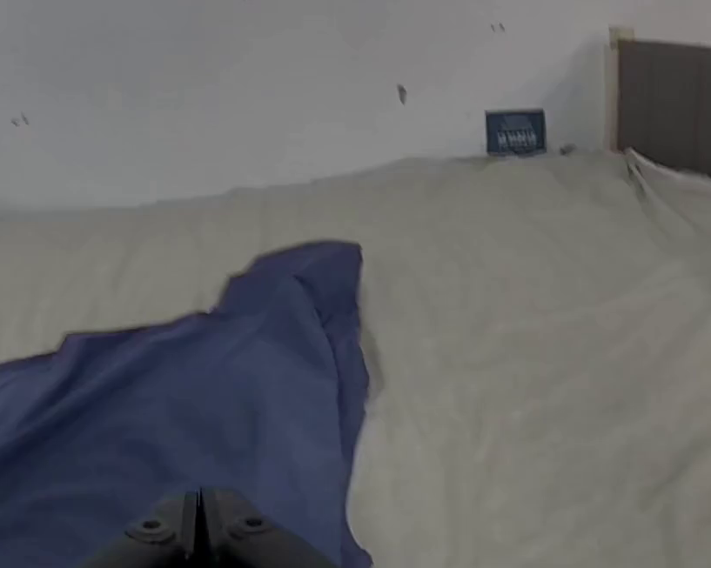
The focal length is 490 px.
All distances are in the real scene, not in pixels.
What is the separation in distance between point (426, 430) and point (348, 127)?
3.086ft

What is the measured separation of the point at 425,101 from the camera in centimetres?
120.5

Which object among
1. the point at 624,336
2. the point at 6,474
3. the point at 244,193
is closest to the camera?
the point at 6,474

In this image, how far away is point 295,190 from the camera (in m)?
1.06

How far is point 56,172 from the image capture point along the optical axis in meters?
1.11

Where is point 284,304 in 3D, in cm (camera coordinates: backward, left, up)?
(-54.4, 7.8, -2.2)

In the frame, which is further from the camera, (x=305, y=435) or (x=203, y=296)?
(x=203, y=296)

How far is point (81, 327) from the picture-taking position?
21.85 inches

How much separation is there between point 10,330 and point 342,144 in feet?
2.95

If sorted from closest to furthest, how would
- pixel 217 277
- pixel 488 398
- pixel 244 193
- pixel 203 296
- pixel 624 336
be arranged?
pixel 488 398
pixel 624 336
pixel 203 296
pixel 217 277
pixel 244 193

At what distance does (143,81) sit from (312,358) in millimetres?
940

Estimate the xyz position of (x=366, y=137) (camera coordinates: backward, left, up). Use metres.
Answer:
(-1.221, -0.039, 0.363)

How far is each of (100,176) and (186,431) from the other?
0.99 meters

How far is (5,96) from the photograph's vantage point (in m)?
0.99

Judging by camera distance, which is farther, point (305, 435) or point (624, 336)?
point (624, 336)

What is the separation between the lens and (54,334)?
1.763 ft

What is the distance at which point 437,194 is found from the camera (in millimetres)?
960

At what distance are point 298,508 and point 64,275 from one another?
600 mm

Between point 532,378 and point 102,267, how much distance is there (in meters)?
0.65

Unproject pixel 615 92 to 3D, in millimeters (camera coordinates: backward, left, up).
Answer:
(-1182, -726, 486)

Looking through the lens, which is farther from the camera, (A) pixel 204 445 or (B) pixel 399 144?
(B) pixel 399 144

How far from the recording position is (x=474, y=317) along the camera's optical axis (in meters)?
0.56

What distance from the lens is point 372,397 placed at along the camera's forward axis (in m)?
0.45
